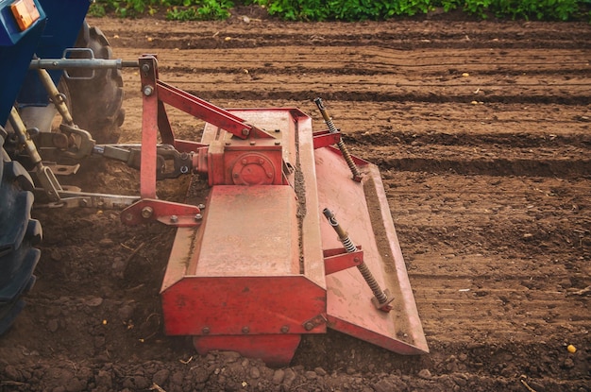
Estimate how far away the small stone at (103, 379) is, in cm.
277.7
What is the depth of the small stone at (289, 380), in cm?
286.2
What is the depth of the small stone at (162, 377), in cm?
280.5
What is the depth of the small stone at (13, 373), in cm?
276.8
